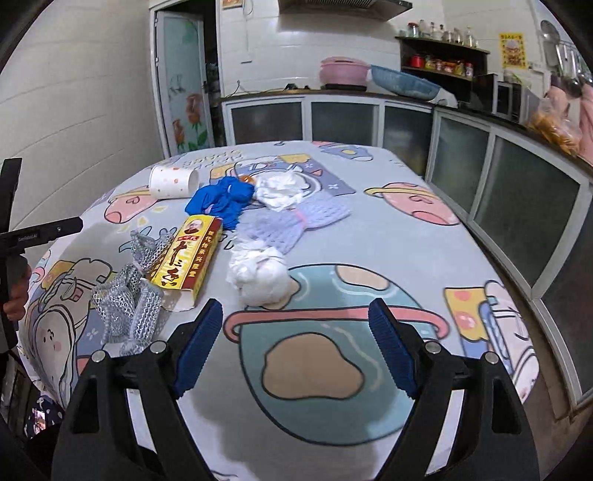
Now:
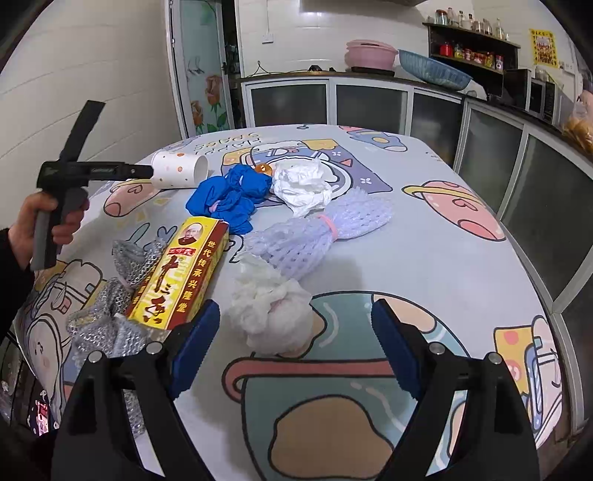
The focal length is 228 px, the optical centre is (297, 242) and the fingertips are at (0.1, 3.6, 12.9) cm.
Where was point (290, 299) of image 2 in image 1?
[271, 260]
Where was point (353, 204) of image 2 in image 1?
[318, 201]
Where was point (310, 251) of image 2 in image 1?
[286, 235]
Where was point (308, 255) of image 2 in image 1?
[285, 238]
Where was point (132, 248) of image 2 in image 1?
[145, 238]
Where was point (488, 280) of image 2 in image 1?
[439, 254]
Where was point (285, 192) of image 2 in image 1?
[265, 197]
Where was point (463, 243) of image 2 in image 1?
[416, 228]
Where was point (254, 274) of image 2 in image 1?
[245, 247]
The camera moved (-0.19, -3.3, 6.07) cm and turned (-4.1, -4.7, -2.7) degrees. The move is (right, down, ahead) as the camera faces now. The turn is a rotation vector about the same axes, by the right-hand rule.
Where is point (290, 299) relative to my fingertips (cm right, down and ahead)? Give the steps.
In image 1: (271, 260)
Lens distortion: small
Corrected for the turn = (271, 260) rotated by (4.1, 4.7, 2.7) degrees = (289, 243)
Disparity in y = 243 - 299 = -56 px
Pixels from centre = 243 - 242 = 1 px
Depth = (focal length * move down - pixels from centre * move ahead) / disparity = (228 * (-3.3) - 1 * 6.07) / (-56) = (-752.4 - 6.07) / (-56) = -758.47 / (-56) = 13.5 cm
Right of the camera = (x - centre x) * depth / focal length = (290 - 297) * 13.5 / 228 = -0.4 cm
Down from the camera = (y - centre y) * depth / focal length = (299 - 242) * 13.5 / 228 = 3.4 cm
From the fingertips = (right, down, depth) - fingertips = (-0.4, 3.4, 13.5) - (0.1, 3.6, 12.9) = (-0.5, -0.2, 0.6) cm
Between the fingers? maybe
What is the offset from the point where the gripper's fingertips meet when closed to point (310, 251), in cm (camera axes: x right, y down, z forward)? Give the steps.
In image 1: (286, 235)
Lens distortion: small
Corrected for the turn = (286, 235) rotated by (4.1, 4.7, 2.7) degrees = (305, 219)
Disparity in y = 219 - 251 = -32 px
Pixels from centre = 219 - 242 = -23 px
Depth = (focal length * move down - pixels from centre * move ahead) / disparity = (228 * (-3.3) - (-23) * 6.07) / (-32) = (-752.4 - (-139.61)) / (-32) = -612.79 / (-32) = 19.1 cm
Right of the camera = (x - centre x) * depth / focal length = (310 - 297) * 19.1 / 228 = 1.1 cm
Down from the camera = (y - centre y) * depth / focal length = (251 - 242) * 19.1 / 228 = 0.8 cm
From the fingertips = (right, down, depth) - fingertips = (1.1, 0.8, 19.1) - (0.1, 3.6, 12.9) = (1.0, -2.8, 6.2) cm
Between the fingers? no
